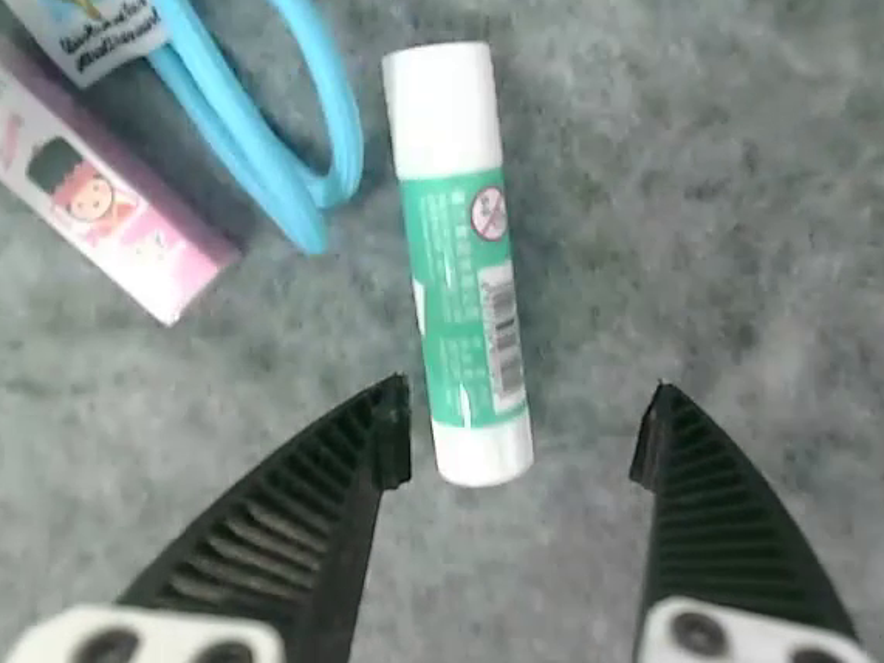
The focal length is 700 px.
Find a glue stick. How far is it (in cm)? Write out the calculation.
Location: (462, 293)
Edge pixels: (434, 44), (483, 486)
Span in pixels = sqrt((483 - 434)**2 + (486 - 44)**2) = 445 px
Actual span ~ 8.5 cm
Depth = focal length * actual span / span in pixels = 700 * 8.5 / 445 = 13.4 cm
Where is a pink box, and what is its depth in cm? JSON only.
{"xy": [95, 205], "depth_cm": 13.2}
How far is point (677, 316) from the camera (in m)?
0.150
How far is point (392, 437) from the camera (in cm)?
11.9
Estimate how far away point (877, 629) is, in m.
0.163
